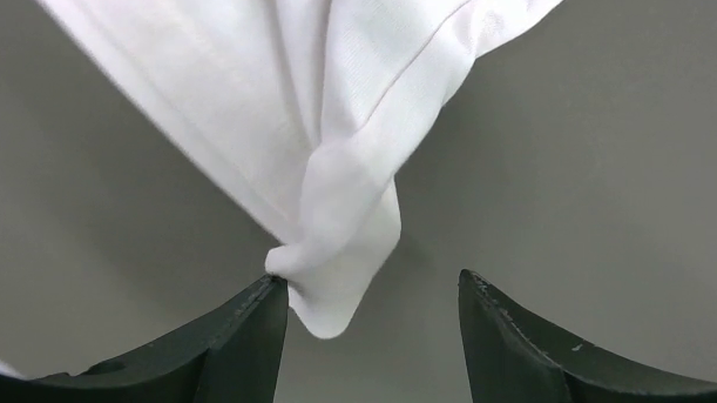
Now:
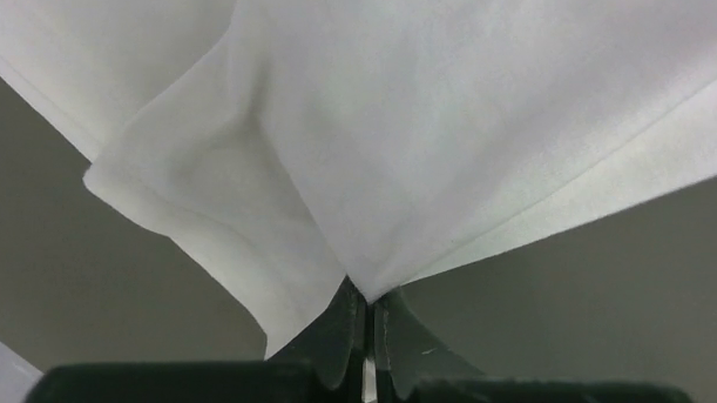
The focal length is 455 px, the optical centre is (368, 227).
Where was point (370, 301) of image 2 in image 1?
on the gripper
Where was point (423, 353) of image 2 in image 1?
on the gripper
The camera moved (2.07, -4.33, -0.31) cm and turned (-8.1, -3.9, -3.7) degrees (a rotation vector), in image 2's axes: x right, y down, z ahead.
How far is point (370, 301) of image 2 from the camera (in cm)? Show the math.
In image 1: it moves with the camera, so can't triangulate
Estimated depth ≈ 11.5 cm
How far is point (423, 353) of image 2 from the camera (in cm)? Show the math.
In image 1: it moves with the camera, so can't triangulate
Estimated depth ≈ 8.2 cm
